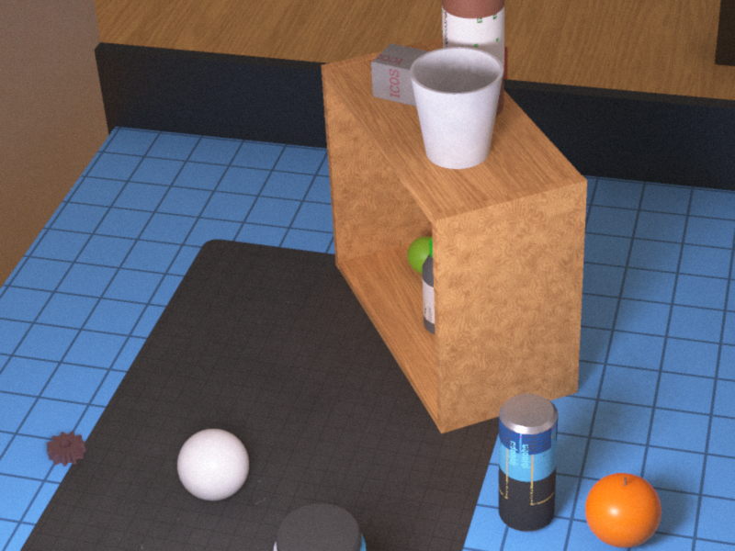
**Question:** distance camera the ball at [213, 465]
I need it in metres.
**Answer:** 1.50

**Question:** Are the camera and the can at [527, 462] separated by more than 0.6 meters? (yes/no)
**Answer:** Yes.

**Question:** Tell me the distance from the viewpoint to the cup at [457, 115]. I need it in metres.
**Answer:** 1.47

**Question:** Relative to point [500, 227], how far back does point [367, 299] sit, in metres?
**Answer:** 0.29

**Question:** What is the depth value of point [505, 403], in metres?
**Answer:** 1.44

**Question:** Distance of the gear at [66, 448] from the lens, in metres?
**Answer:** 1.60

